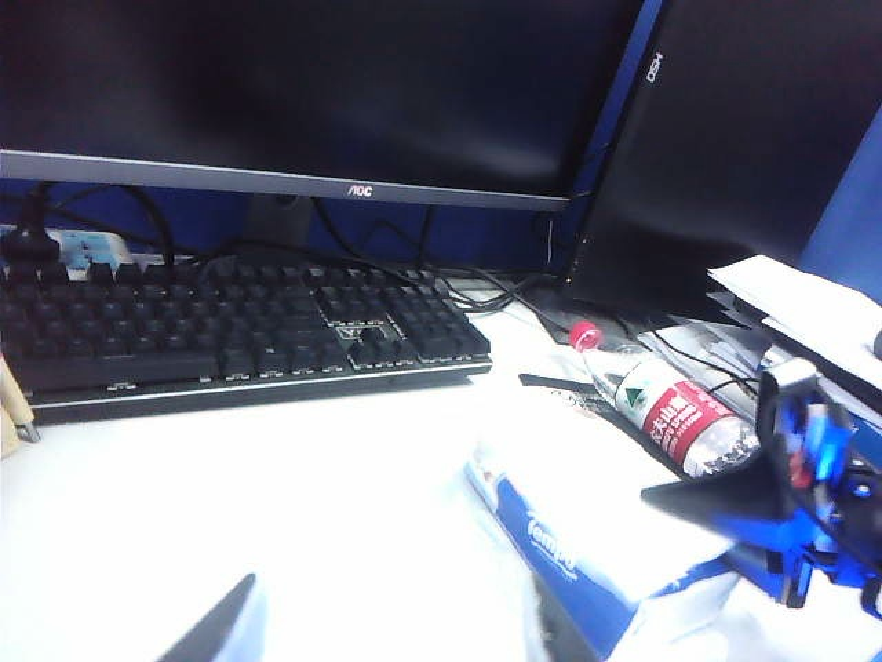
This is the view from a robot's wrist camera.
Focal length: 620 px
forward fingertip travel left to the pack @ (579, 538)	18 cm.
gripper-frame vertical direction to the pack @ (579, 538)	Down.
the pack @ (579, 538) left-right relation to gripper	Right.
